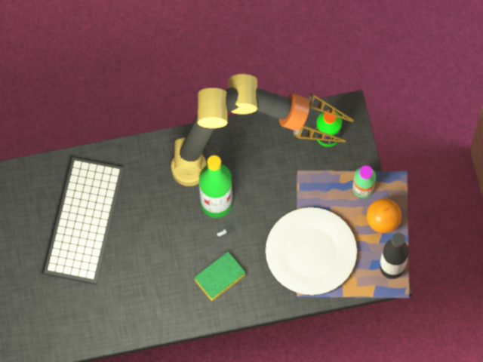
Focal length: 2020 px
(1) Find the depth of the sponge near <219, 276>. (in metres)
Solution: It's 4.81 m away.
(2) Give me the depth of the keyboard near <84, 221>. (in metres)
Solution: The camera is 4.87 m from the keyboard near <84, 221>.
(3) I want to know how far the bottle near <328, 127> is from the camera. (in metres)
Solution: It's roughly 4.85 m from the lens.
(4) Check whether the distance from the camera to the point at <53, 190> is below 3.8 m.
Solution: No
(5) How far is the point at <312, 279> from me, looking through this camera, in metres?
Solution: Its depth is about 4.83 m.
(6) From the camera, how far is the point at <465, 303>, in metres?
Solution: It's roughly 5.50 m from the lens.
